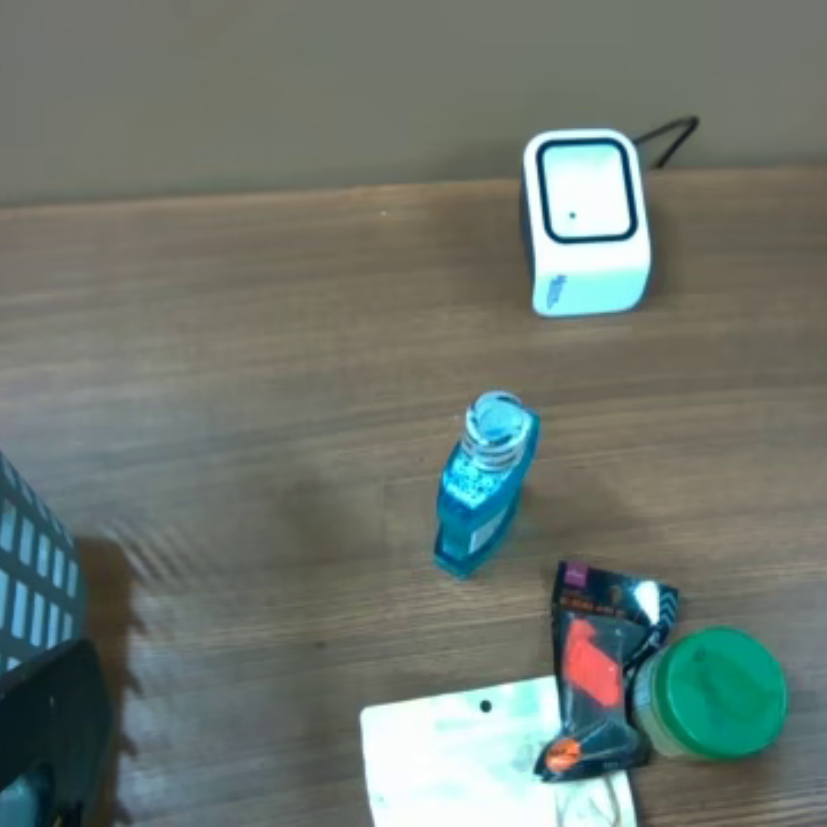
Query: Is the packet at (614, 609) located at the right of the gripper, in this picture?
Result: Yep.
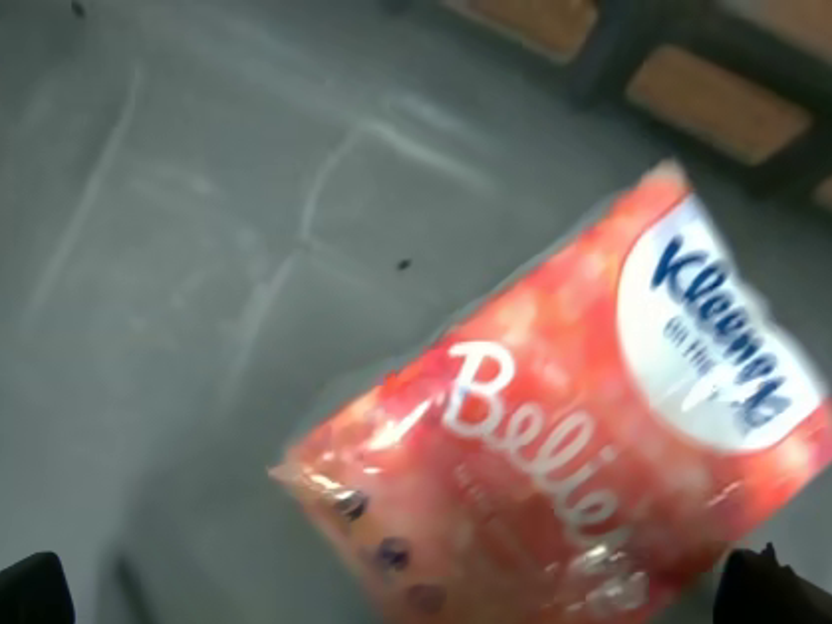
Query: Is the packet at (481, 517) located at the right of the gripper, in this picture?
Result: Yep.
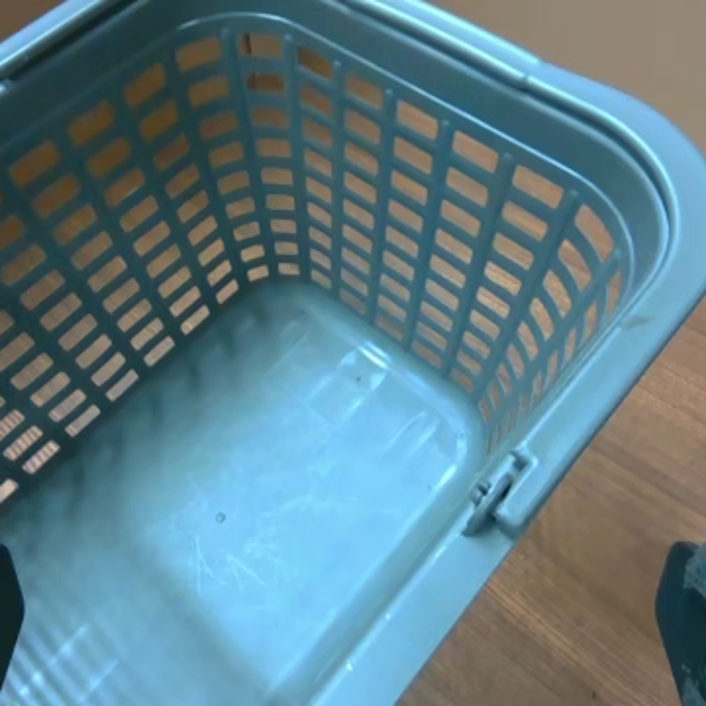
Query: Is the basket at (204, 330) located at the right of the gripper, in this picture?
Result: Nope.
